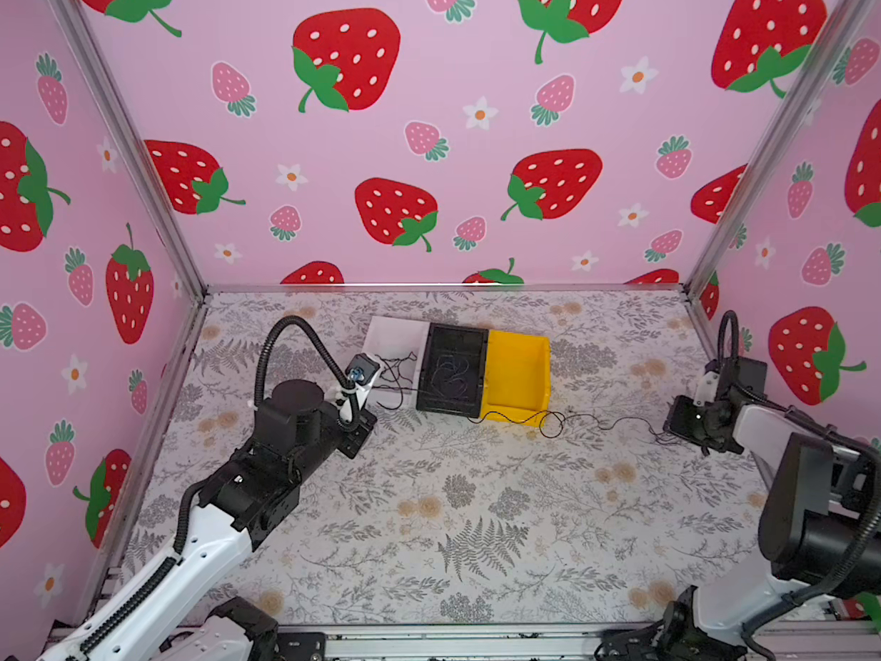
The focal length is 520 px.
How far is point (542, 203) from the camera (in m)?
1.094
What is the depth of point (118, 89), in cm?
90.7
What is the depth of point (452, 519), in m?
0.892
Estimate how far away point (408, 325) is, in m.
1.066
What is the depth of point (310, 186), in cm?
107.1
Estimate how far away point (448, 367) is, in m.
1.077
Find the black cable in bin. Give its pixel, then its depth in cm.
(445, 379), 106.3 cm
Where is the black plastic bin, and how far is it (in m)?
(454, 359), 1.067 m
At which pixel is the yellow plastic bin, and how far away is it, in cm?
(517, 390), 104.4 cm
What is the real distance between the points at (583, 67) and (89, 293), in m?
0.918
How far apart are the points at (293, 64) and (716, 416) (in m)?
0.868
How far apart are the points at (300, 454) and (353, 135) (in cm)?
63.4
